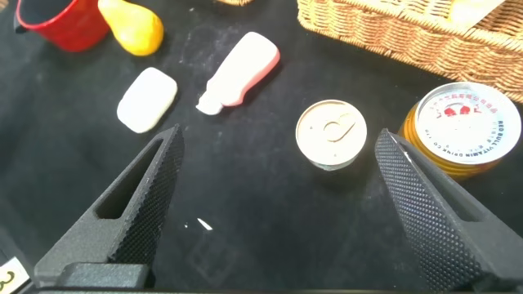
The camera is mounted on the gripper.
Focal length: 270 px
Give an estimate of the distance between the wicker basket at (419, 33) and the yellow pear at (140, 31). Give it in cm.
~34.5 cm.
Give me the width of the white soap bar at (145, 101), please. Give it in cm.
~8.9 cm.
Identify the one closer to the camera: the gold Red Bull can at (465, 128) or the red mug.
The gold Red Bull can.
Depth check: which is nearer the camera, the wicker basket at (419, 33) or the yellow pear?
The wicker basket.
